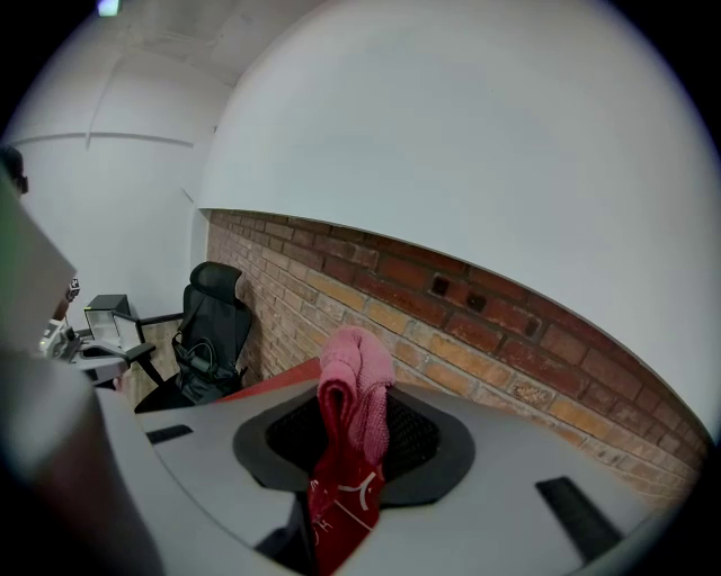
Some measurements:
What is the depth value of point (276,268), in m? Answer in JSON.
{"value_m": 0.650}
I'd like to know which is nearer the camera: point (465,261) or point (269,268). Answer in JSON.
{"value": "point (465,261)"}
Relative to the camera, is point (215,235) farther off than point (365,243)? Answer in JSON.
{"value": true}
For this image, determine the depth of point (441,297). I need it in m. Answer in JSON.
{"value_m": 0.329}
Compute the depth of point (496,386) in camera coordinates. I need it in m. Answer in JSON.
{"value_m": 0.273}
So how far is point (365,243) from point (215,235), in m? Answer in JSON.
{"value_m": 1.619}
